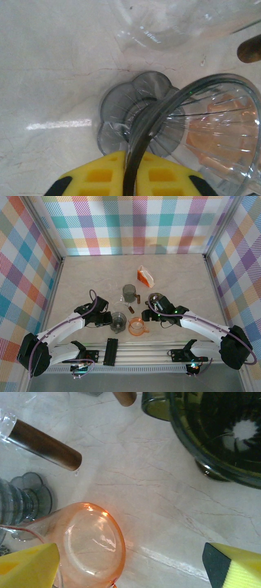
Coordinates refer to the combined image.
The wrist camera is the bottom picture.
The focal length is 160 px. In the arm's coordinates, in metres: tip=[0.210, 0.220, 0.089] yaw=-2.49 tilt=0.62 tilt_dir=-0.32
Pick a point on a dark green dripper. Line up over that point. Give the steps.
Dark green dripper: at (220, 433)
Going straight down, the gripper lands at: (159, 527)
Offset right in the image ≈ 0.057 m
Offset up in the image ≈ 0.085 m
Image right, in the arm's axes = (cos(yaw), sin(yaw)) = (cos(-2.49), sin(-2.49)) = (-0.795, -0.606)
Image up, in the arm's axes = (-sin(yaw), cos(yaw)) = (0.606, -0.795)
Move = offset right × image right + offset up × image up = 0.057 × (-0.795, -0.606) + 0.085 × (0.606, -0.795) = (0.006, -0.102) m
New position = tip + move = (0.210, 0.220) + (0.006, -0.102) = (0.216, 0.118) m
Length of the move = √(0.006² + (-0.102)²) = 0.102 m
Lined up before moving (within 0.02 m)? 0.102 ≥ 0.02, so no
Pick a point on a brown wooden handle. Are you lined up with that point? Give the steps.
Brown wooden handle: at (44, 445)
Going straight down, the gripper lands at: (159, 527)
Offset right in the image ≈ -0.084 m
Offset up in the image ≈ 0.076 m
Image right, in the arm's axes = (cos(yaw), sin(yaw)) = (cos(-2.49), sin(-2.49)) = (-0.795, -0.606)
Image up, in the arm's axes = (-sin(yaw), cos(yaw)) = (0.606, -0.795)
Move = offset right × image right + offset up × image up = -0.084 × (-0.795, -0.606) + 0.076 × (0.606, -0.795) = (0.113, -0.010) m
New position = tip + move = (0.210, 0.220) + (0.113, -0.010) = (0.323, 0.210) m
Length of the move = √(0.113² + (-0.010)²) = 0.113 m
Lined up (within 0.02 m)? 0.113 ≥ 0.02, so no
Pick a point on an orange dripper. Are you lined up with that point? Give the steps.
Orange dripper: at (87, 543)
Going straight down, the gripper lands at: (159, 527)
Offset right in the image ≈ -0.091 m
Offset up in the image ≈ -0.026 m
Image right, in the arm's axes = (cos(yaw), sin(yaw)) = (cos(-2.49), sin(-2.49)) = (-0.795, -0.606)
Image up, in the arm's axes = (-sin(yaw), cos(yaw)) = (0.606, -0.795)
Move = offset right × image right + offset up × image up = -0.091 × (-0.795, -0.606) + (-0.026) × (0.606, -0.795) = (0.057, 0.076) m
New position = tip + move = (0.210, 0.220) + (0.057, 0.076) = (0.267, 0.296) m
Length of the move = √(0.057² + 0.076²) = 0.095 m
Lined up (within 0.02 m)? 0.095 ≥ 0.02, so no
